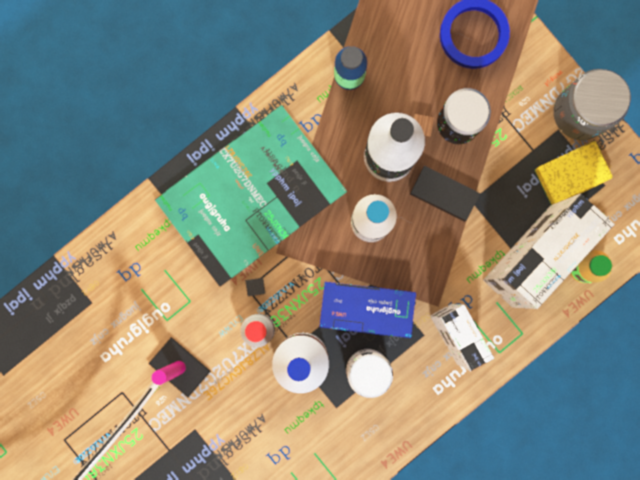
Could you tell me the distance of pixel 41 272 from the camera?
186.8cm

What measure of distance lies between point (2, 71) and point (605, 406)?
1.406 meters

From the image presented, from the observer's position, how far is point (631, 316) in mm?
2523

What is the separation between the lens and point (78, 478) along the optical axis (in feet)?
5.555

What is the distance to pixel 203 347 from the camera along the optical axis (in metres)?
1.863

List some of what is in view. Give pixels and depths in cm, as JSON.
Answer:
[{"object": "book", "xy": [250, 196], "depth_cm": 185.5}, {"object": "box", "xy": [367, 309], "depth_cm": 179.0}]

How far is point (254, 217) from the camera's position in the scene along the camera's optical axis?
6.082 ft

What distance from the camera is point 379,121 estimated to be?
168.4cm

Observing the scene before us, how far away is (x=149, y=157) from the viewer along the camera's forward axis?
8.332 ft

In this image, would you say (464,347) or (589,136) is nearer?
(464,347)

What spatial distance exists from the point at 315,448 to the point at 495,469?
762mm

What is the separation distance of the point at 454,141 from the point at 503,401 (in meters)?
0.838

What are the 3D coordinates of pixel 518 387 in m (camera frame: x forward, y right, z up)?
(2.517, 0.402, -0.299)

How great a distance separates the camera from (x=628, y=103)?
1.733m

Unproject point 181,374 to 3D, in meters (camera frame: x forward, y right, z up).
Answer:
(1.846, -0.206, -0.200)

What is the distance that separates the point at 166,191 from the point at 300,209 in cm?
20.2

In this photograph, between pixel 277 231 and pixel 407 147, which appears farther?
pixel 277 231

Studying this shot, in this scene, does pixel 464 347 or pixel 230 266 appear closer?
pixel 464 347
